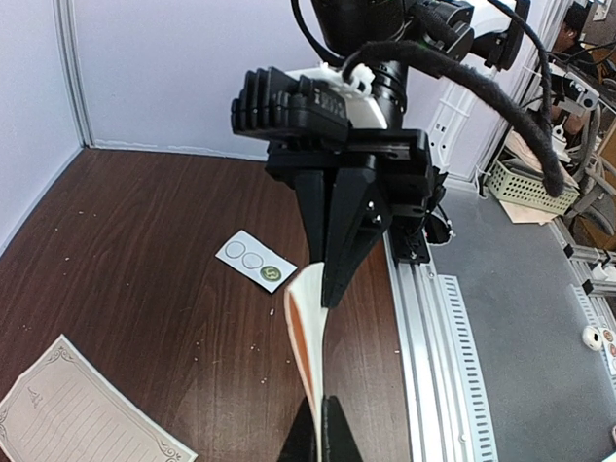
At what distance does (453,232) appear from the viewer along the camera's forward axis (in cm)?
61.4

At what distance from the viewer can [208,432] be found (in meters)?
0.317

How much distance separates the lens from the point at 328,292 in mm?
179

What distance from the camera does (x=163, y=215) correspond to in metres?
0.544

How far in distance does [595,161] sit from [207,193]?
216.8 centimetres

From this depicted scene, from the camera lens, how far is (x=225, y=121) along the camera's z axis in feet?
2.252

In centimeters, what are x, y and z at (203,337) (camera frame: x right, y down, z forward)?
(-13.8, 14.0, 40.2)

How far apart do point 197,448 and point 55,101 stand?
0.742 m

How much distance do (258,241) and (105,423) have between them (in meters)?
0.357

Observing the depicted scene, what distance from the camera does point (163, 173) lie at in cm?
62.5

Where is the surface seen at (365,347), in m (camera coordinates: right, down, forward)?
(0.078, 0.160, 0.426)

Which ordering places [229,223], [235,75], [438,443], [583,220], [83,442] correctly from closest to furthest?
[83,442]
[438,443]
[229,223]
[235,75]
[583,220]

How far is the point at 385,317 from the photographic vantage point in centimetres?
46.4

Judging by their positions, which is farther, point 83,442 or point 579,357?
point 579,357

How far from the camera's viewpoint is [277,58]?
0.589 meters

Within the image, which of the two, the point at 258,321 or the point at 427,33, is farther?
the point at 258,321

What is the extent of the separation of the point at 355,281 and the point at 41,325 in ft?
1.613

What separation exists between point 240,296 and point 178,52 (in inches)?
20.04

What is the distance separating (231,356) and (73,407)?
0.224m

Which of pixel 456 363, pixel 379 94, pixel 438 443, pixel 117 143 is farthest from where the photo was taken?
pixel 117 143

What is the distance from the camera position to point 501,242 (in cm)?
62.1

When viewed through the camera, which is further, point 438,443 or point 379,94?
point 438,443

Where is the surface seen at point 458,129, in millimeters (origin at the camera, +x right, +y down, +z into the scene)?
(224, -153, 440)
